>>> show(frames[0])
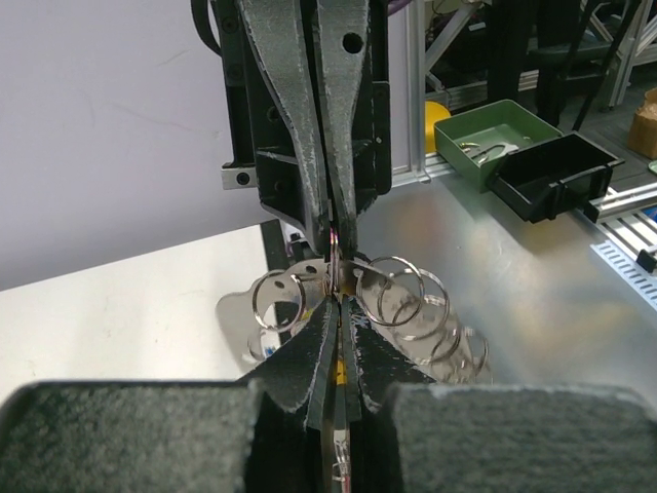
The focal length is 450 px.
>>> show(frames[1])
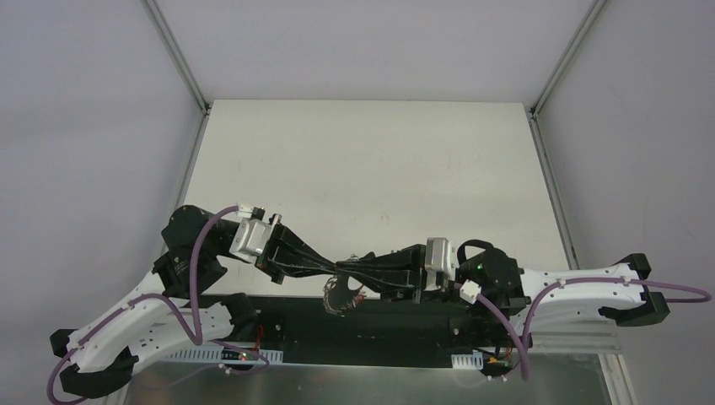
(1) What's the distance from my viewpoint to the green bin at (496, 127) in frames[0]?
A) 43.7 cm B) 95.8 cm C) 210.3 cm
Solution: B
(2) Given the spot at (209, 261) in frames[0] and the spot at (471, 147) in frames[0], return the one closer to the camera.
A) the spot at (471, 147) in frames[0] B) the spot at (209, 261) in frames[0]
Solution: B
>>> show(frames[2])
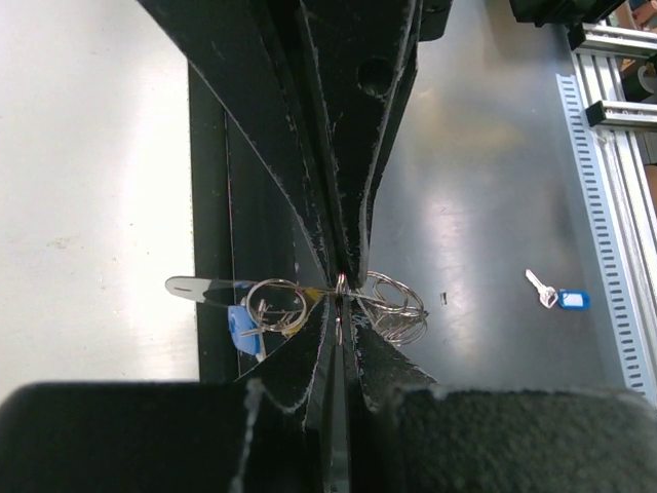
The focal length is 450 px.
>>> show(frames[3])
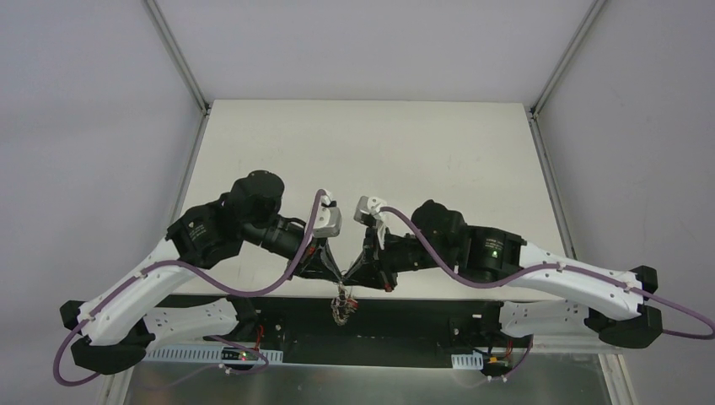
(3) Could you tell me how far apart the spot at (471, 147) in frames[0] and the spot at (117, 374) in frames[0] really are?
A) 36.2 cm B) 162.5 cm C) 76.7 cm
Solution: C
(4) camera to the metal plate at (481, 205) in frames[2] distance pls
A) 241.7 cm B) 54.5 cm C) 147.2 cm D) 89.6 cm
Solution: B
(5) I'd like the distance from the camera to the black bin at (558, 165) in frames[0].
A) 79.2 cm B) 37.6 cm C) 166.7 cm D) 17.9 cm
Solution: A
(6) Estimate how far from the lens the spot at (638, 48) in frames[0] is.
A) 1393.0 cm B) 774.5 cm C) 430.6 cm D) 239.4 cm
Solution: D
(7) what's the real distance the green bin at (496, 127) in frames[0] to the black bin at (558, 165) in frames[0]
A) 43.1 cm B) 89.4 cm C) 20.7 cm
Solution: C
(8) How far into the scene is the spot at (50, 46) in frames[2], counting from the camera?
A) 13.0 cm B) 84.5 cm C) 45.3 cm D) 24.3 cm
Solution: C
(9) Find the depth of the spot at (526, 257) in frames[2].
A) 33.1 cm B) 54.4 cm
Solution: B
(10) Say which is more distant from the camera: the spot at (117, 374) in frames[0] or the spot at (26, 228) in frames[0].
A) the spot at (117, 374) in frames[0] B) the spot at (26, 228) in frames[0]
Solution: B
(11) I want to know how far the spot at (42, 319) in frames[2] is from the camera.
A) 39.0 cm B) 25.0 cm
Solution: A
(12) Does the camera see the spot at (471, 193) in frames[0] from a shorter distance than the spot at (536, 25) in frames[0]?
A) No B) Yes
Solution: B
